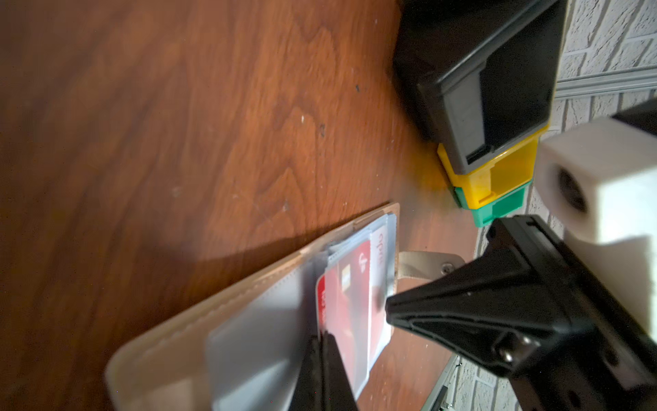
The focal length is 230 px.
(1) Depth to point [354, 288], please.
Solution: ~125 mm.
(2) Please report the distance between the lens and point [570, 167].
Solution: ~86 mm.
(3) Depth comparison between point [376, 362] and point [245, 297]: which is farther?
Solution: Point [376, 362].
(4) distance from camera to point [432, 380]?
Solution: ~418 mm.
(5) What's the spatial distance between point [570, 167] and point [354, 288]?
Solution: ~102 mm.
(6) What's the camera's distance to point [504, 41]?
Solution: ~101 mm.
